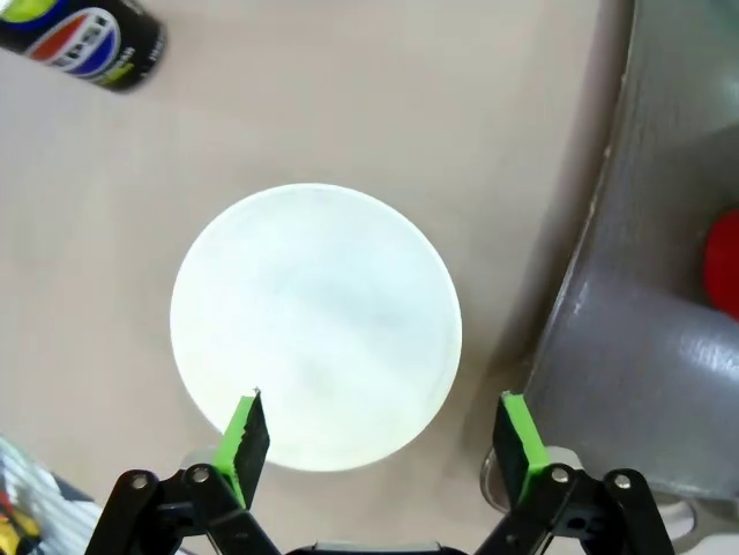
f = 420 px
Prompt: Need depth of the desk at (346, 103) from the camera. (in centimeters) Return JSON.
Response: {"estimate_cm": 18.8}

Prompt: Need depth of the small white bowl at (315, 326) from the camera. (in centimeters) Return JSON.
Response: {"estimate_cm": 15.6}

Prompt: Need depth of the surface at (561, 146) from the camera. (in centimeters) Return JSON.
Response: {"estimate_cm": 18.4}

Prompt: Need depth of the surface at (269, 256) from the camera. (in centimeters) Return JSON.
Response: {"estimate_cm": 15.0}

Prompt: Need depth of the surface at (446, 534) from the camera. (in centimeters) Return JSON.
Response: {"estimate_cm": 21.6}

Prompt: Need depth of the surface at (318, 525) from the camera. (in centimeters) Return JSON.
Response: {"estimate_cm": 21.9}

